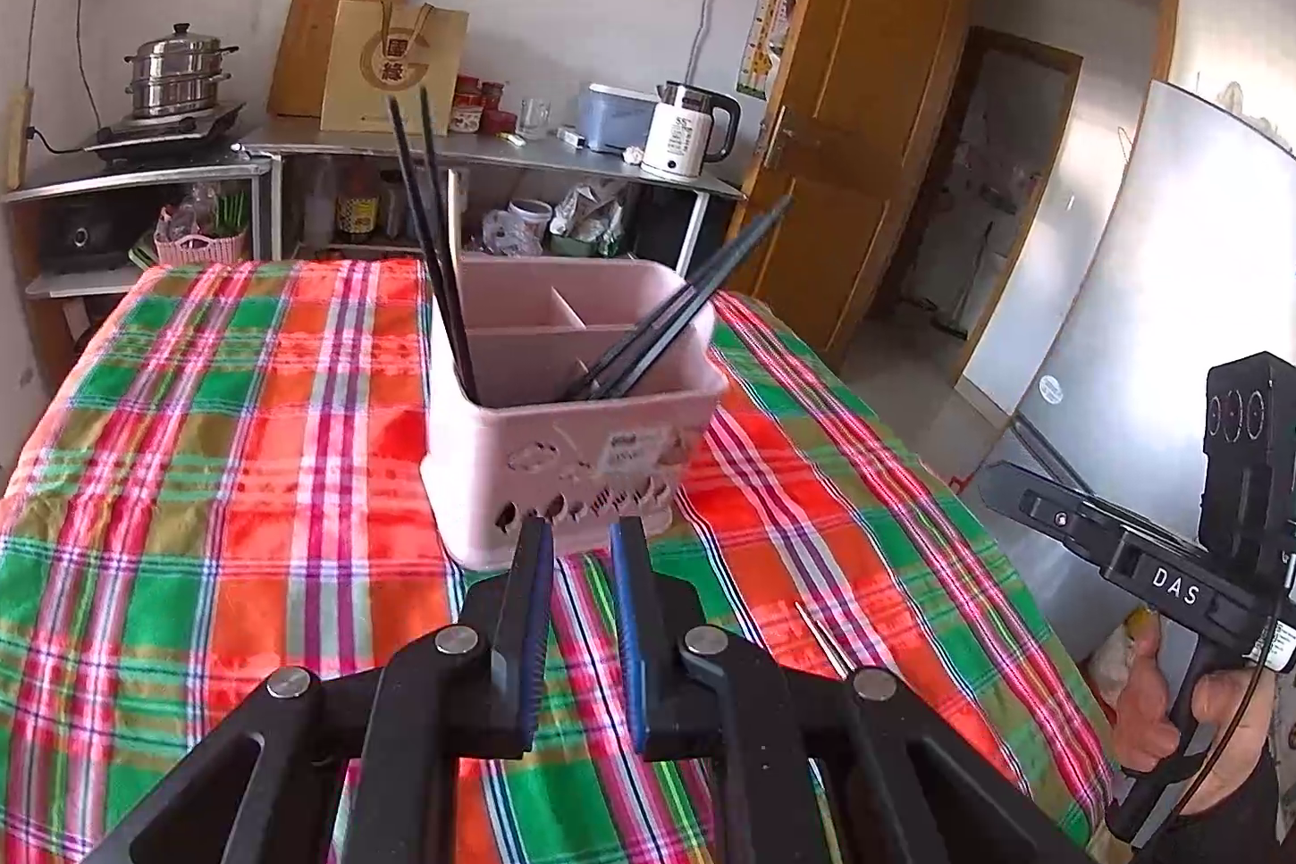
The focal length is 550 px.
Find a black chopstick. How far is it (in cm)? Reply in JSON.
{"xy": [451, 312], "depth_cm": 22.0}
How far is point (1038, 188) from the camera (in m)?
1.92
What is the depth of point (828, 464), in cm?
43.8
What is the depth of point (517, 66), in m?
1.36
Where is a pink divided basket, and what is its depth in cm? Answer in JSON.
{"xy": [585, 465], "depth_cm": 27.7}
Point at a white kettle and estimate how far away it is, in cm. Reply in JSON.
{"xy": [680, 135], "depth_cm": 117.9}
